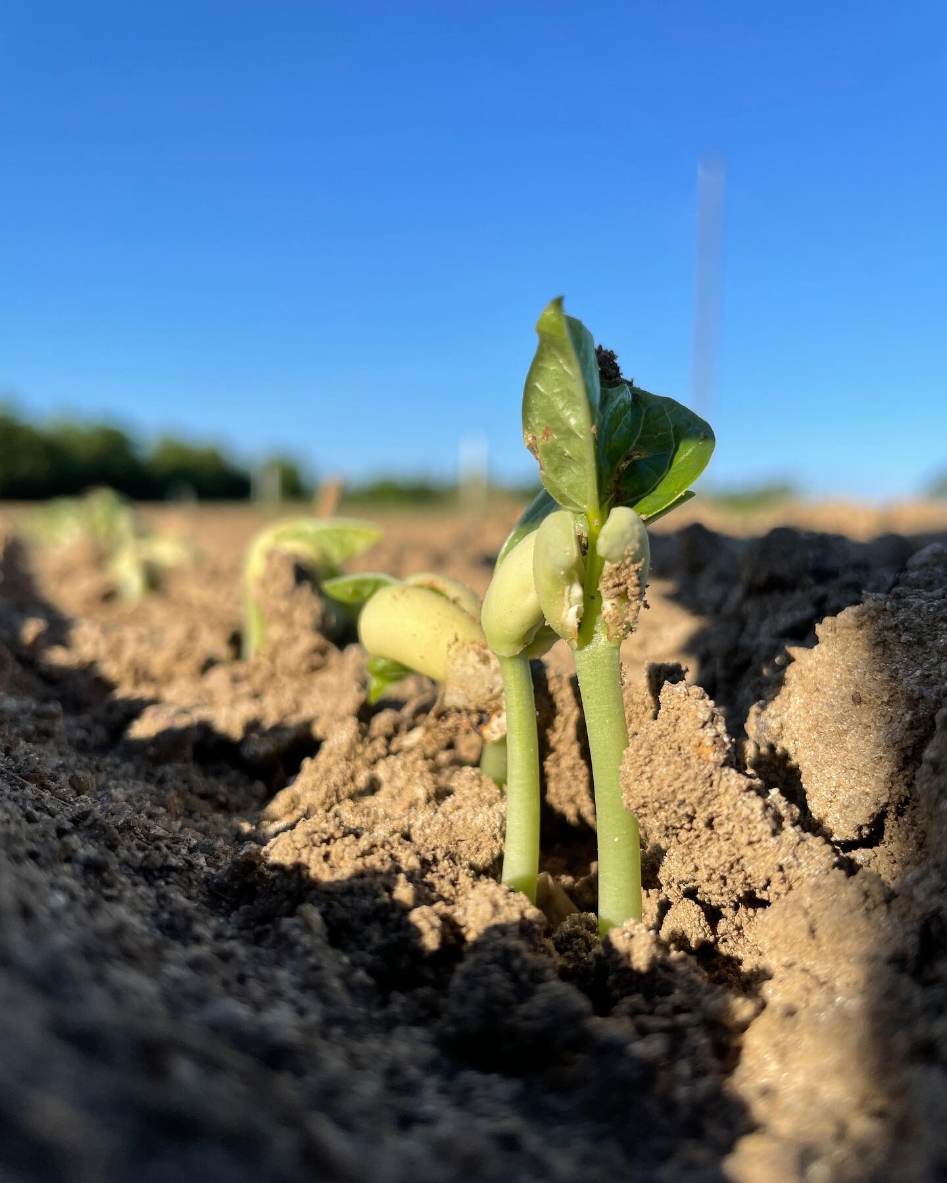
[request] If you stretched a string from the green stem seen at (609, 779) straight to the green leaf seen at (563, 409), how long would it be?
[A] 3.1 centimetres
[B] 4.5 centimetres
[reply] B
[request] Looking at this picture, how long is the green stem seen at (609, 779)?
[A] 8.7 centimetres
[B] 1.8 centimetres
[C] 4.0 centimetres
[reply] C
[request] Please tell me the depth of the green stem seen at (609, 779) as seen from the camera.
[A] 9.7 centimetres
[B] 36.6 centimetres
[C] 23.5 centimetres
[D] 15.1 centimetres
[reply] D
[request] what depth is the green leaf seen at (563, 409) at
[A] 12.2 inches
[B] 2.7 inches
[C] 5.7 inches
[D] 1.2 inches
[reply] C
